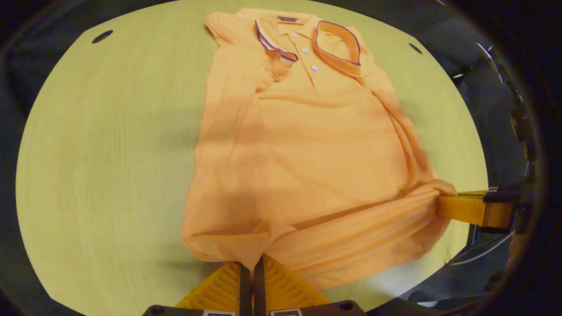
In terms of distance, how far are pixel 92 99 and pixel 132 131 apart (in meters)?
0.154

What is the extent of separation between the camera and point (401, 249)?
0.646 ft

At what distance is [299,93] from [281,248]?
8.11 inches

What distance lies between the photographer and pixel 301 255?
16.5cm

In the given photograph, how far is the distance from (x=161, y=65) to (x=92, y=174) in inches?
8.33

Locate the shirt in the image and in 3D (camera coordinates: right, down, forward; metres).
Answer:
(304,151), at (0.026, -0.008, 0.212)

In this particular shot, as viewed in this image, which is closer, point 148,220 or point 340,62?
point 148,220

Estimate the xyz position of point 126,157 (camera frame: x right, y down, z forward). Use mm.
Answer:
(-178, -5, 175)

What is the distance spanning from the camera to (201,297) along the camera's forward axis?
0.226ft

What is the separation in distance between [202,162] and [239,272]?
128 millimetres

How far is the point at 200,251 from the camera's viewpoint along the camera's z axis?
145 millimetres

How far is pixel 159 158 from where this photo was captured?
0.183 m

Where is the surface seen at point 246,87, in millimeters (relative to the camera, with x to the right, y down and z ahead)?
(-40, -100, 226)

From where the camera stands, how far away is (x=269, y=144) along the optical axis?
8.16 inches

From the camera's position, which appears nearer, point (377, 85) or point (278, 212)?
point (278, 212)

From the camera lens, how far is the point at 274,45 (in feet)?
0.845

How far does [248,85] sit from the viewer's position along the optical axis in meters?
0.227
